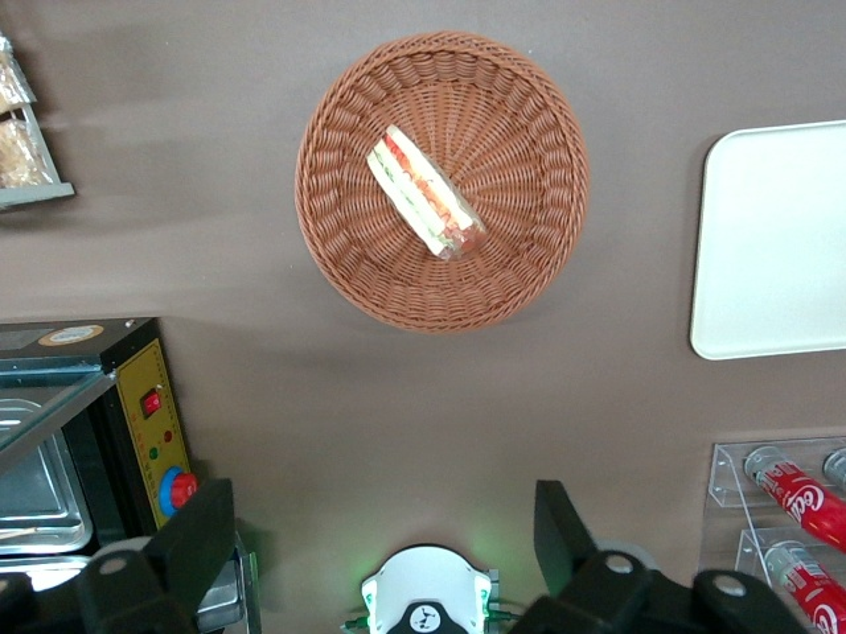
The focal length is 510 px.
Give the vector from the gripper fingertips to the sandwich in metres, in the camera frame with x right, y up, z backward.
0.009, 0.172, -0.305
